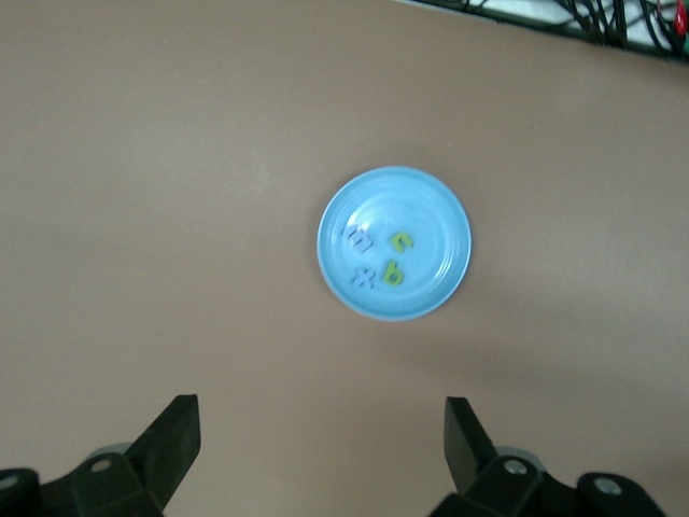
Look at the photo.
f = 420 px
Input: Give me the range from the camera to the blue plate seen at 431,193. (Unit: centimeters) Leave out the unit.
Output: 54.8
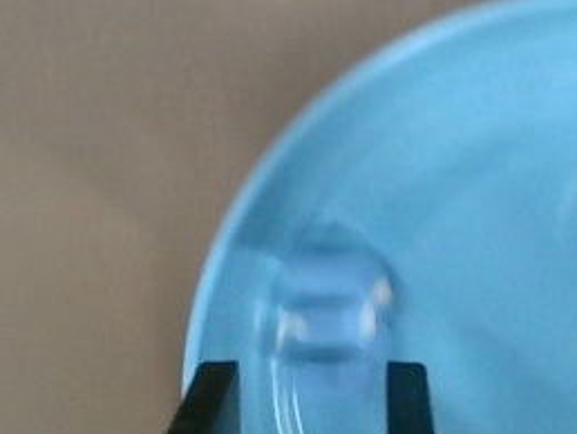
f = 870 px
Input: Give me the range from the camera to pixel 309,412. (Unit: centimeters) Leave out the unit.
Output: 22.8
